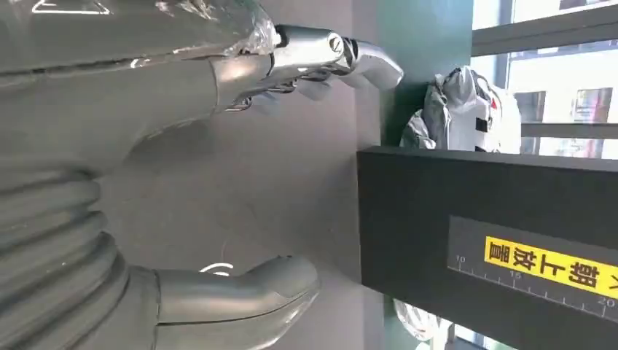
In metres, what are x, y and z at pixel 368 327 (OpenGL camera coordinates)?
(0.073, -0.184, -0.383)

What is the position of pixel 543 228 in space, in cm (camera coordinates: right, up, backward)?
(16.4, -3.6, -21.9)

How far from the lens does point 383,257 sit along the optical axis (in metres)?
0.324

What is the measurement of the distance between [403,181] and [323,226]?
8.3 centimetres

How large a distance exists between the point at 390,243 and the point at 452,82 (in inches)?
9.70

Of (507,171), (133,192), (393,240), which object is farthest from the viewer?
(393,240)

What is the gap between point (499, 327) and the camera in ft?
0.833

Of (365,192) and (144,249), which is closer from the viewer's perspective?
(144,249)

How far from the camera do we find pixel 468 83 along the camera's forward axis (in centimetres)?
41.3

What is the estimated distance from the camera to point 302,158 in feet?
0.862

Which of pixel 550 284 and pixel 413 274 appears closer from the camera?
pixel 550 284

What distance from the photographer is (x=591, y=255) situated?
0.665ft

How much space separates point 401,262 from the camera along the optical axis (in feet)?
1.012

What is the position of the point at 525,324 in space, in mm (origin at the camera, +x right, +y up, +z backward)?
(166, -113, -240)

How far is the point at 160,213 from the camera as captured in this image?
0.181 meters

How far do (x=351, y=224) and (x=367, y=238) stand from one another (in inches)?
0.94

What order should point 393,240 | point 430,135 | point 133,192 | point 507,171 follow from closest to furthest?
point 133,192, point 507,171, point 393,240, point 430,135

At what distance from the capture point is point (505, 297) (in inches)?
9.69

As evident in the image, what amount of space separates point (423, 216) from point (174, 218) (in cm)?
20.6

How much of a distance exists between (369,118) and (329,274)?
16.3cm

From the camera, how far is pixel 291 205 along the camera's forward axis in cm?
25.9

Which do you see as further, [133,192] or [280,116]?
[280,116]

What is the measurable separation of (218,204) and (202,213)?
0.012m
